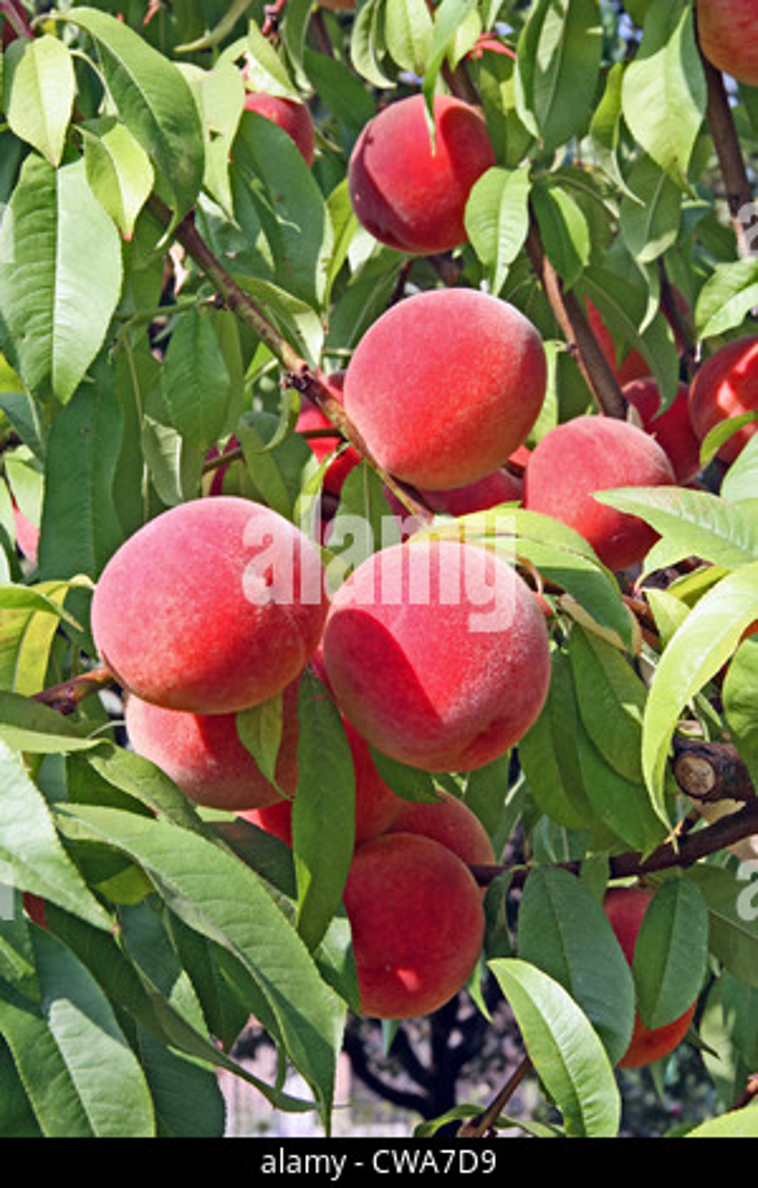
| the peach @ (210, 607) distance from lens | 29.6 inches. |
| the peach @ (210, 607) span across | 3.0 inches. |
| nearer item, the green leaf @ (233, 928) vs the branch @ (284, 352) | The green leaf. |
